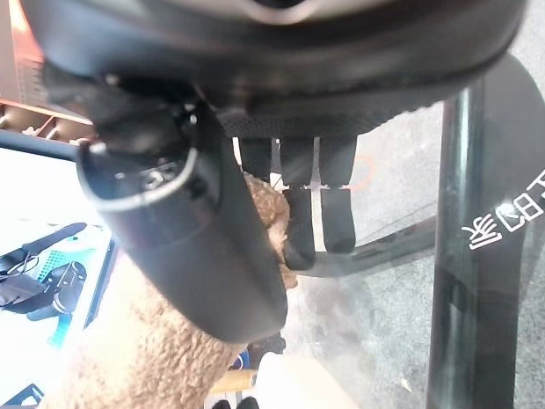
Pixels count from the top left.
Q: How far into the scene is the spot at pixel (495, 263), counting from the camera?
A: 0.204 m
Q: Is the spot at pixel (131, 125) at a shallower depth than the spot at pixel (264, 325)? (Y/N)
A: Y
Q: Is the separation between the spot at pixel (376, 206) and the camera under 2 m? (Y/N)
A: Y
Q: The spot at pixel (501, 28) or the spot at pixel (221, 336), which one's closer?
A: The spot at pixel (501, 28)
